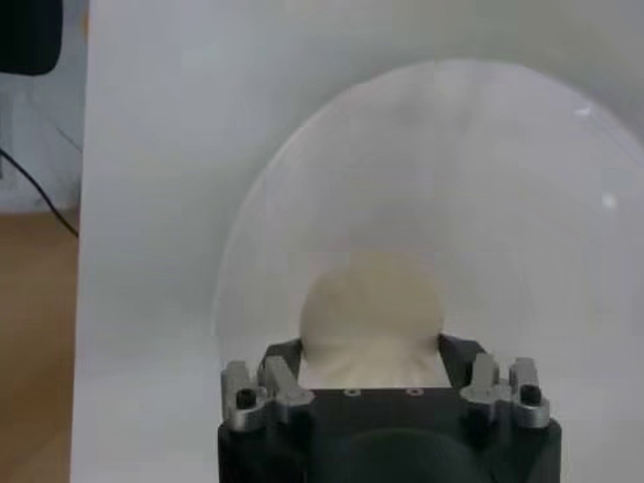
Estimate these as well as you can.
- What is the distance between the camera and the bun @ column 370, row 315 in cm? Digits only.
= 23.0
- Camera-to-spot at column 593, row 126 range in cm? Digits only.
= 25.6
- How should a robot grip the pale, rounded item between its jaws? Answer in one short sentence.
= It should grip it gently, since it looks soft and could be squashed.
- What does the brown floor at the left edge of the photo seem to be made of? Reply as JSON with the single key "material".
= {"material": "wood or a wood-look covering"}
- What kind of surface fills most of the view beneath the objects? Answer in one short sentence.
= It is a smooth, white tabletop.
